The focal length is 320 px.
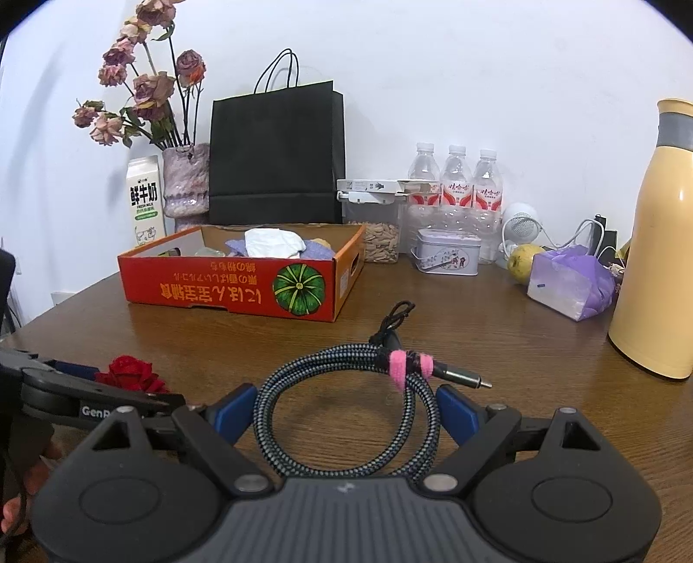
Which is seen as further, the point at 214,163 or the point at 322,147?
the point at 214,163

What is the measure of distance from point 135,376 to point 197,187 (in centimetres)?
48.0

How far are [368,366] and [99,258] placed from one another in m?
1.05

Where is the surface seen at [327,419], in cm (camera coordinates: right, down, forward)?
(-1.4, 7.5, 21.6)

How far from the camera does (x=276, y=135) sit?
49.5cm

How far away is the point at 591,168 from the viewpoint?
1.630 ft

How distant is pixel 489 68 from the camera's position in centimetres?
46.1

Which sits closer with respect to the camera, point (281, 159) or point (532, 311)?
point (532, 311)

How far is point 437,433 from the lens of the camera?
0.396 ft

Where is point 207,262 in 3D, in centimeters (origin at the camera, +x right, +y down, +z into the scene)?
(-16.2, -5.8, 34.5)

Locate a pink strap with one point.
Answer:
(398, 369)

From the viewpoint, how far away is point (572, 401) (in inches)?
8.55

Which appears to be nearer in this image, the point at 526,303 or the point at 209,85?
the point at 526,303

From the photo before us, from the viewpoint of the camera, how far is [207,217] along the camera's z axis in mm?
598

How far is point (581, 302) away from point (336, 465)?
0.37m

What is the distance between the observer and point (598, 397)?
0.22 m

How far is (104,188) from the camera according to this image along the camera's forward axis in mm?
699

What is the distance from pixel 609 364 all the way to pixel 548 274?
165mm
